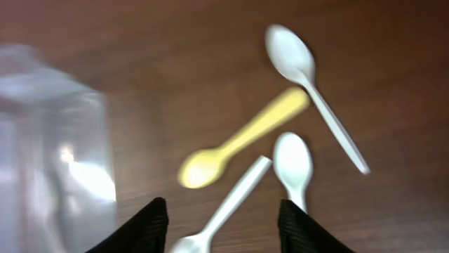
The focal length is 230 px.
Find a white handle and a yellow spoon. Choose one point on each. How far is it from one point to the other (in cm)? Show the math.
White handle: pixel (250, 179), depth ≈ 23.6 cm
Yellow spoon: pixel (203, 166), depth ≈ 23.5 cm
Difference across the image ≈ 5.0 cm
Depth difference = 23.6 - 23.5 = 0.1 cm
Total distance = √(difference across the image² + depth difference²) = √(5.0² + 0.1²) = 5.0 cm
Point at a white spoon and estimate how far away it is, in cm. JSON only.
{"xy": [289, 53], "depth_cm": 23.6}
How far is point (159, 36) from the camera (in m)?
0.282
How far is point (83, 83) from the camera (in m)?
0.292
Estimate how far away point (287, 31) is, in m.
0.236
